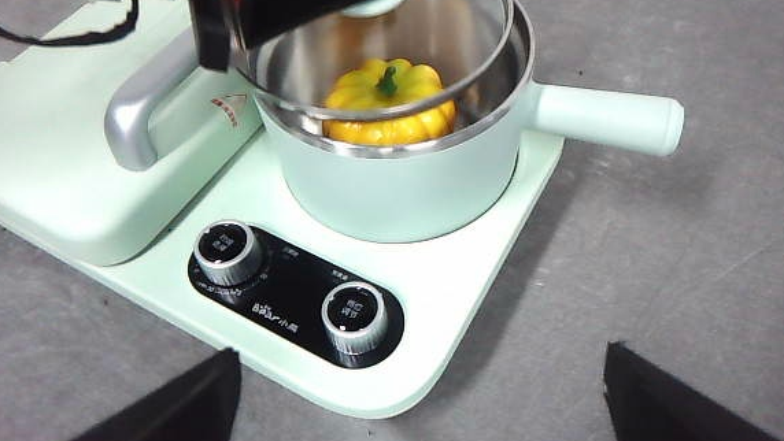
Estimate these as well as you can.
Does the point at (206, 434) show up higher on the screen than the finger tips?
No.
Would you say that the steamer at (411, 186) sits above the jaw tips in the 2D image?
Yes.
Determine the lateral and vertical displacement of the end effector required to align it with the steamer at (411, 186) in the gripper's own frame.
The gripper should go 0.5 centimetres left and 2.8 centimetres down.
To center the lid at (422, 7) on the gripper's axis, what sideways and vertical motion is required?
To center the lid at (422, 7) on the tool axis, the gripper moves 0.1 centimetres right and 5.6 centimetres up.
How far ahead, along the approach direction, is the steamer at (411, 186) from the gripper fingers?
Around 20.0 centimetres to go.
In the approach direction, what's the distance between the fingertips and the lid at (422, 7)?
Something like 29.1 centimetres.
